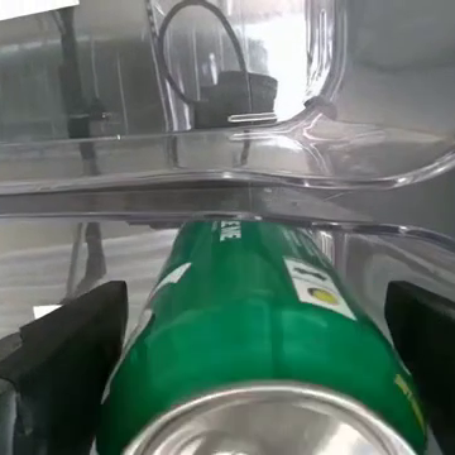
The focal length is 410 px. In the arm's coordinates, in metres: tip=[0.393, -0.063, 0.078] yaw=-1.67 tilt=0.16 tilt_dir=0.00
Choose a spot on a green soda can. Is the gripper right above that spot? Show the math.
Green soda can: pixel (262, 354)
Spot straight below the gripper: (257, 297)
Offset right in the picture ≈ -0.003 m
Offset up in the picture ≈ 0.007 m (as if seen from straight overhead; perspective puts the point's pixel below the landing spot)
Picture right, in the arm's axes = (cos(yaw), sin(yaw)) = (cos(-1.67), sin(-1.67)) = (-0.099, -0.995)
Picture up, in the arm's axes = (-sin(yaw), cos(yaw)) = (0.995, -0.099)
Move = offset right * picture right + offset up * picture up = -0.003 * (-0.099, -0.995) + 0.007 * (0.995, -0.099) = (0.007, 0.002) m
Target = tip + move = (0.393, -0.063) + (0.007, 0.002) = (0.400, -0.061) m
Length of the move = sqrt(0.007^2 + 0.002^2) = 0.007 m
Lined up (within 0.02 m)? 0.007 < 0.02, so yes
